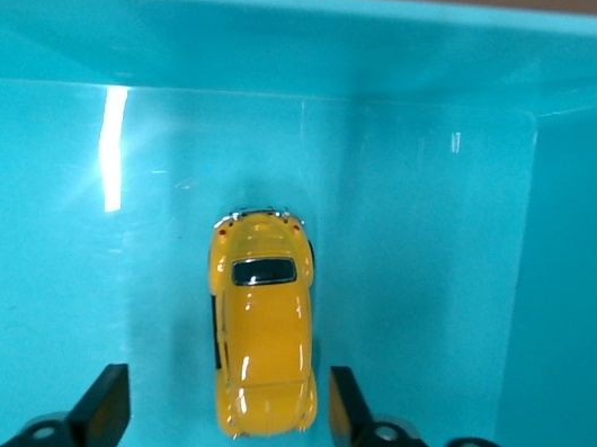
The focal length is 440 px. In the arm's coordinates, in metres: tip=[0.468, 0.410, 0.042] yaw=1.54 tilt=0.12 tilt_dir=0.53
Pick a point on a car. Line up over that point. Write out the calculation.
Car: pixel (261, 325)
Going straight down, the gripper lands at: (229, 369)
Offset right in the image ≈ 0.012 m
Offset up in the image ≈ 0.018 m
Image right, in the arm's axes = (cos(yaw), sin(yaw)) = (cos(1.54), sin(1.54)) = (0.031, 1.000)
Image up, in the arm's axes = (-sin(yaw), cos(yaw)) = (-1.000, 0.031)
Move = offset right × image right + offset up × image up = 0.012 × (0.031, 1.000) + 0.018 × (-1.000, 0.031) = (-0.018, 0.013) m
Goal = tip + move = (0.468, 0.410) + (-0.018, 0.013) = (0.450, 0.423) m
Length of the move = √((-0.018)² + 0.013²) = 0.022 m
Lined up before moving (within 0.02 m)? 0.022 ≥ 0.02, so no
